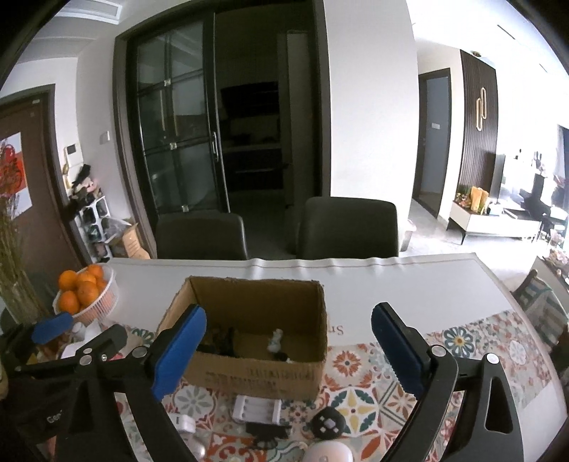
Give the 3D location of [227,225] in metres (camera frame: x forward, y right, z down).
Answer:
(0.683, -0.194, -0.061)

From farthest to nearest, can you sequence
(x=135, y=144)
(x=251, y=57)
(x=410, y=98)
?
(x=251, y=57) → (x=135, y=144) → (x=410, y=98)

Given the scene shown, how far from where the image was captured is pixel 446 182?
2.186 meters

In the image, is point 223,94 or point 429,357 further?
point 223,94

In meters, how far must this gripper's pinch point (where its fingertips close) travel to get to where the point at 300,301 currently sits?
0.236

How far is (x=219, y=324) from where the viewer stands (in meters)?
0.416

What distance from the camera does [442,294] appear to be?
47.4 cm

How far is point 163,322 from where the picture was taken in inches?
10.54

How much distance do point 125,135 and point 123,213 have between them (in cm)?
66.9

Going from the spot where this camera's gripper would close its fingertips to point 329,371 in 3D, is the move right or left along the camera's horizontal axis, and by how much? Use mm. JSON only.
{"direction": "right", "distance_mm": 75}

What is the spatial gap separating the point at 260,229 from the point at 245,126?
5.228 feet

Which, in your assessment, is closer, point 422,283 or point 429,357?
point 429,357

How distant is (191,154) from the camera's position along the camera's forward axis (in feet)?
4.491

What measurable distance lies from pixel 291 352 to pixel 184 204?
1.559 m

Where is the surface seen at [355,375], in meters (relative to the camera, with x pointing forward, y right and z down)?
(0.333, 0.121, 0.235)

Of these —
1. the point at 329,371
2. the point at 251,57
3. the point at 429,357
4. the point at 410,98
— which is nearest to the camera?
the point at 429,357

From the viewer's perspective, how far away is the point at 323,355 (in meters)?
0.236

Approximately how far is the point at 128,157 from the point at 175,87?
0.644m

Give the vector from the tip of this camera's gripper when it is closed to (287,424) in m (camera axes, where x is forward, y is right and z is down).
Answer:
(0.132, -0.002, 0.248)

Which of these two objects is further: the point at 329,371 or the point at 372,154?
the point at 372,154

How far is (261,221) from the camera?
2518 millimetres

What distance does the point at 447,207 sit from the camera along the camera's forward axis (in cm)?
222.8

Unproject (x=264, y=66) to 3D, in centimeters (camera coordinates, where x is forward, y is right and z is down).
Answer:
(218.3, -31.0, -235.3)

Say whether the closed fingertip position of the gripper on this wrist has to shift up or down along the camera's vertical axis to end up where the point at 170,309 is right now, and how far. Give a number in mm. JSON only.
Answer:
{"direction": "down", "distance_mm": 62}

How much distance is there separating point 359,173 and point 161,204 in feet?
5.049

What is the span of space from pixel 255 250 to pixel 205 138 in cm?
107.9

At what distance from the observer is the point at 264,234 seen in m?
2.249
